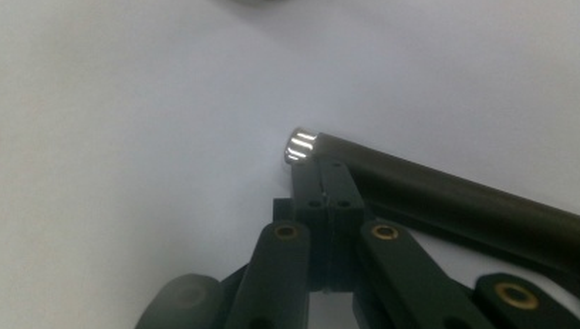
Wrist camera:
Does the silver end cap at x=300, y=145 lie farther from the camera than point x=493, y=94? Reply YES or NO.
NO

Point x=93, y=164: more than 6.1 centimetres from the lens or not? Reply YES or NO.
YES

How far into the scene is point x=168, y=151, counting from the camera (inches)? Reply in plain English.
Measured from the camera, point x=168, y=151 is 5.5 inches away.

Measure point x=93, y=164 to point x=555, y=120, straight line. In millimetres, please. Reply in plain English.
The segment joining point x=93, y=164 and point x=555, y=120 has a length of 199 millimetres.

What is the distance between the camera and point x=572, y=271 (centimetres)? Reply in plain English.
From the lens, point x=572, y=271 is about 9.6 centimetres away.

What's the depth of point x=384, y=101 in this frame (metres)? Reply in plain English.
Point x=384, y=101 appears at a camera distance of 0.136 metres.

